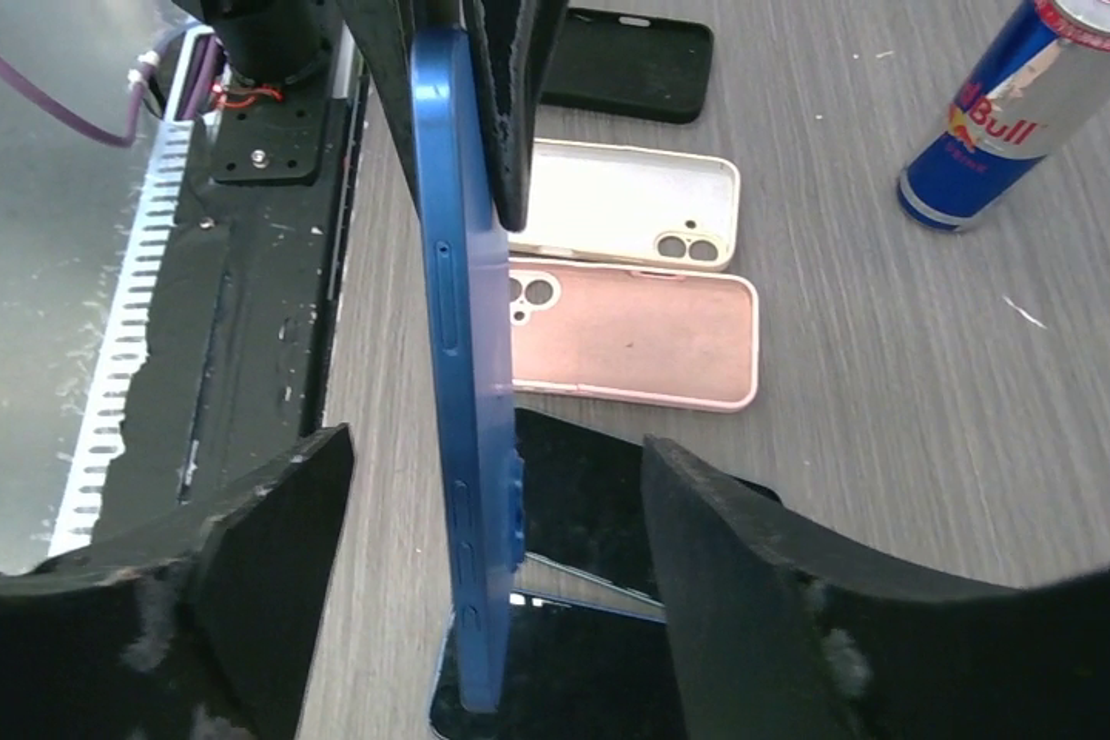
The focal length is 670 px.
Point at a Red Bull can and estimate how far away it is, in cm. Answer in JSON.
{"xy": [1069, 50], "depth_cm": 26.0}
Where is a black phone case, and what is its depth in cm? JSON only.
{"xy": [632, 60], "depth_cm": 42.9}
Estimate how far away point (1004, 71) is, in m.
0.284
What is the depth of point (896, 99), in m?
0.407
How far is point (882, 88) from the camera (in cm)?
41.1
